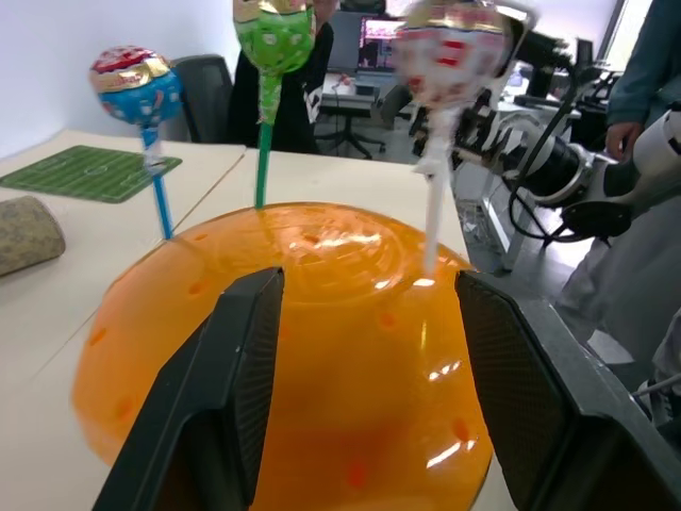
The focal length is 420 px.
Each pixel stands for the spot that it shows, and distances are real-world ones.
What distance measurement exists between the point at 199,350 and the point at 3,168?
830 millimetres

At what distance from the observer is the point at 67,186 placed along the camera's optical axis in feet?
2.17

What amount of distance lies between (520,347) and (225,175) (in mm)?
721

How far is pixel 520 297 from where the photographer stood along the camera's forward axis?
0.08 m

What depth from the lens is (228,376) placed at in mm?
62

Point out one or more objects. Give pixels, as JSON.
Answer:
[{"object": "blue lollipop", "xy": [137, 86]}]

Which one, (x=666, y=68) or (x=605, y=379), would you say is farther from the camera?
(x=666, y=68)

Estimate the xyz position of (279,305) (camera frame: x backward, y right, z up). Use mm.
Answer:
(-94, -14, -11)

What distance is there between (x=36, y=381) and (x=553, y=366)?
0.41 m

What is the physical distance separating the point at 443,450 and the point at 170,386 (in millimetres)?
89

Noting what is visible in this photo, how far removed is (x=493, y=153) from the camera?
0.40 metres

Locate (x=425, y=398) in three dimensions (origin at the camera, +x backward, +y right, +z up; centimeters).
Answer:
(-12.7, 2.6, -4.3)

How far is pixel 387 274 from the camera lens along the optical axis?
16.1 centimetres

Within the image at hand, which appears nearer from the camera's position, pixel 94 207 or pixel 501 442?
pixel 501 442

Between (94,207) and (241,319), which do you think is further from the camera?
(94,207)

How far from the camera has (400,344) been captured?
0.14 meters

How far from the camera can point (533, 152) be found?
1.254 ft

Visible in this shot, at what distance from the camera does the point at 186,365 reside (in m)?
0.07
